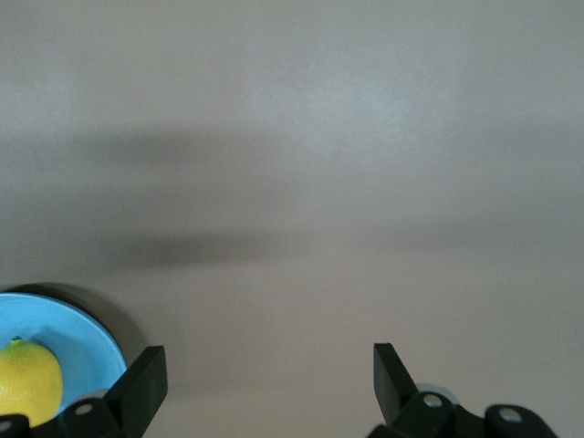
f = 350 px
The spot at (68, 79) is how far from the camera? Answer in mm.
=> 301
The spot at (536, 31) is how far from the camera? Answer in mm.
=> 329
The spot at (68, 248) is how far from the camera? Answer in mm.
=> 337
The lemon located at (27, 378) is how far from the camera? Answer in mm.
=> 312
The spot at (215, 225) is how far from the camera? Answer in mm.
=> 346
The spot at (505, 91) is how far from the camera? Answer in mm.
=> 341
